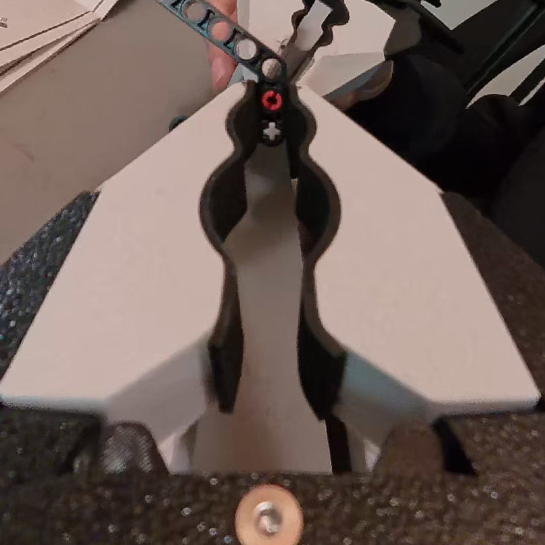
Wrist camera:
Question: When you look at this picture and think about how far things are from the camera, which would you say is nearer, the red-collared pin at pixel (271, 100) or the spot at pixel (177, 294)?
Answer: spot at pixel (177, 294)

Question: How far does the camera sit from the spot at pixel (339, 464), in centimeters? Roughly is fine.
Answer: 21

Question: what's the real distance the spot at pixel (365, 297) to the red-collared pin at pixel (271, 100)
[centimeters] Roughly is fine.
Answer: 7

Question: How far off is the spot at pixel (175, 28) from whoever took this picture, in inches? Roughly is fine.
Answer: 14

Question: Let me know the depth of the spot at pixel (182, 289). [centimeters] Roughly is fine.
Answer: 8

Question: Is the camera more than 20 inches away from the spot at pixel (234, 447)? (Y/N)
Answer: N

